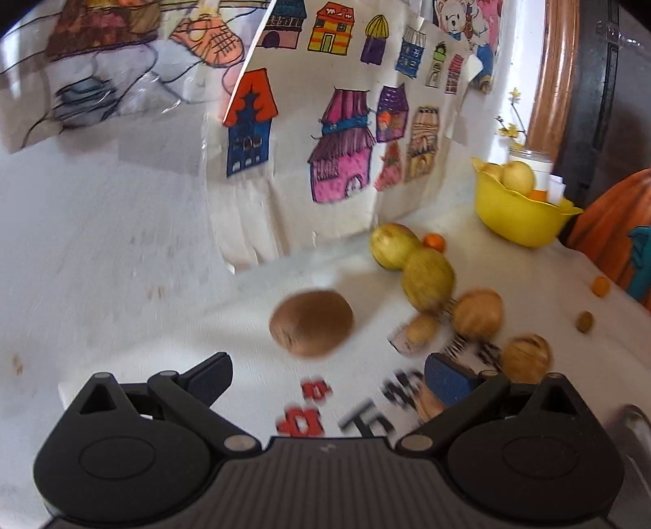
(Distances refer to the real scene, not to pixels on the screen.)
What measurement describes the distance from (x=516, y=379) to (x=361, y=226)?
0.718ft

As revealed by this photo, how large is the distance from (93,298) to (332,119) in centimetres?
23.8

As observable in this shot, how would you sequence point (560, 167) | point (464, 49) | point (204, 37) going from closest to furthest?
point (204, 37), point (464, 49), point (560, 167)

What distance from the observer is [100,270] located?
16.7 centimetres

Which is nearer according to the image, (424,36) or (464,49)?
(424,36)

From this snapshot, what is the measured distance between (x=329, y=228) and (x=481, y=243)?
27.0 centimetres

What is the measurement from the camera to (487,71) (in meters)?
0.362

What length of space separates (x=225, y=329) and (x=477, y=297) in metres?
0.219

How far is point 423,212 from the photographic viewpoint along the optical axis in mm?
438

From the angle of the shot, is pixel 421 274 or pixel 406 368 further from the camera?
pixel 421 274

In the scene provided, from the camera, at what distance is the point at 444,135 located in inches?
14.39

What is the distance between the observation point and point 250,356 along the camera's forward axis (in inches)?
8.80

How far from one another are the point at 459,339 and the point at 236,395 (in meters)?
0.201

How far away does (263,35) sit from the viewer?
0.475ft

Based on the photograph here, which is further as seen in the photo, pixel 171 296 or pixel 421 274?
pixel 421 274

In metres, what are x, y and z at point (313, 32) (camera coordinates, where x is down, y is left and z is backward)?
(-0.184, 0.011, -0.166)

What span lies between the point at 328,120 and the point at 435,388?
218mm

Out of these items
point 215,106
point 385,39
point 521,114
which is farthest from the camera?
point 521,114

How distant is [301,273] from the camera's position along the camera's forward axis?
309 mm

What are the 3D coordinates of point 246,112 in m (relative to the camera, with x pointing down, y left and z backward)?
(-0.118, 0.057, -0.180)

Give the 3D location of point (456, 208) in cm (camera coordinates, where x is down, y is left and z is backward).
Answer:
(-13.5, -23.4, -50.6)

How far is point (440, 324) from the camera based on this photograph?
0.912ft

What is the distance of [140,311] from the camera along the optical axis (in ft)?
0.678
